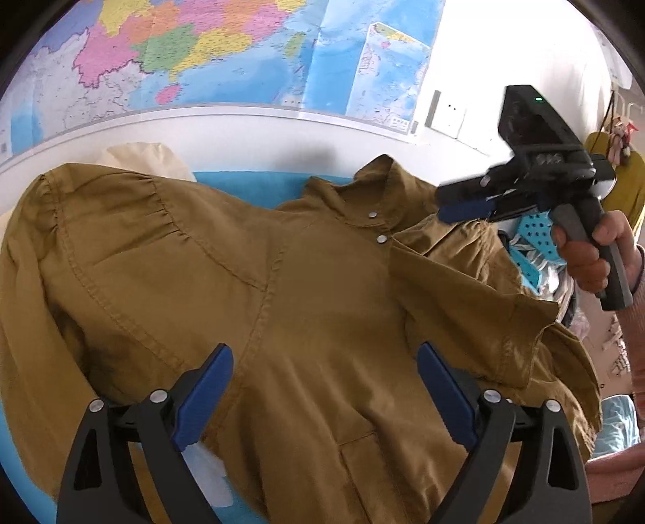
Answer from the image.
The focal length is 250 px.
Prompt: If I'm looking through this camera, how far away is the blue bed at [249, 187]?
A. 35.8 cm B. 16.9 cm
Response: A.

Prompt: distance camera the spot at pixel [419, 275]
A. 20.9 cm B. 10.5 cm
Response: A.

Prompt: Which is at less depth: the spot at pixel [333, 182] or the spot at pixel [149, 115]?
A. the spot at pixel [149, 115] B. the spot at pixel [333, 182]
Response: A.

Prompt: Hey, which is nearer the camera, the spot at pixel [249, 301] or the spot at pixel [450, 412]?
A. the spot at pixel [450, 412] B. the spot at pixel [249, 301]
Response: A.

